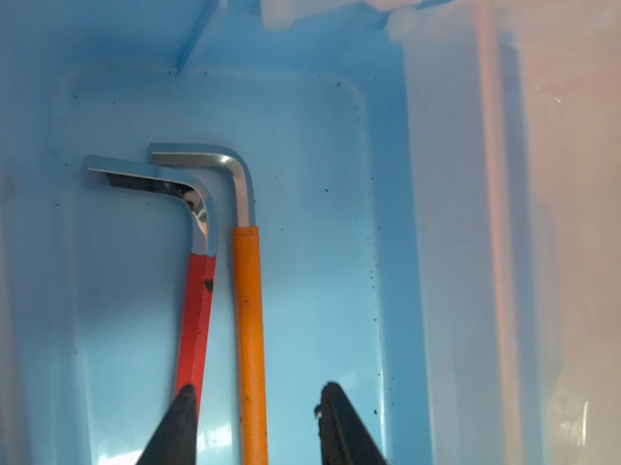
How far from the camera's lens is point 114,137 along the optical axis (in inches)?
4.82

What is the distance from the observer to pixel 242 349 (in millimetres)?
148

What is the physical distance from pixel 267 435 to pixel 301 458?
0.073 feet

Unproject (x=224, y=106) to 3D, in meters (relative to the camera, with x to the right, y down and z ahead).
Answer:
(-0.037, -0.050, 0.145)

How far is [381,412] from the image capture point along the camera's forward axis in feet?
0.65

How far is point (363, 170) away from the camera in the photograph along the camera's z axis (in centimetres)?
18.4

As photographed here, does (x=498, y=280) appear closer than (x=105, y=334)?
Yes

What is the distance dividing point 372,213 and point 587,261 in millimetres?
202

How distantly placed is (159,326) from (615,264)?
0.34 m

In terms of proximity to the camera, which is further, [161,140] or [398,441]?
[398,441]

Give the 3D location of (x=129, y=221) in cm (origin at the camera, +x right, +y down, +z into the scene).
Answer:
(-6.9, -0.4, 12.7)

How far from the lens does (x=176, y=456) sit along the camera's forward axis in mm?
70

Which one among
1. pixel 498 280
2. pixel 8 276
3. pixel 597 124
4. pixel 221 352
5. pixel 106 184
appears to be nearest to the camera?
pixel 8 276

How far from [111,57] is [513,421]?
0.15 metres

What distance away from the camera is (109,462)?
0.13m

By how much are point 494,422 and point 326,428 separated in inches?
1.44

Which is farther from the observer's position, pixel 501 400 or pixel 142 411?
pixel 142 411

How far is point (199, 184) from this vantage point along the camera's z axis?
139 millimetres

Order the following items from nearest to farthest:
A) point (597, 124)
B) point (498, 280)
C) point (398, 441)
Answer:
point (498, 280), point (398, 441), point (597, 124)

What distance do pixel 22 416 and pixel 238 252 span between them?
9.0cm

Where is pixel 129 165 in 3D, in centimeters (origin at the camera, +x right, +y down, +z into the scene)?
(-6.9, -2.4, 12.5)

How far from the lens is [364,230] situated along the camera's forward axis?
186 millimetres

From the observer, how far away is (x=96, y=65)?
11.5 centimetres
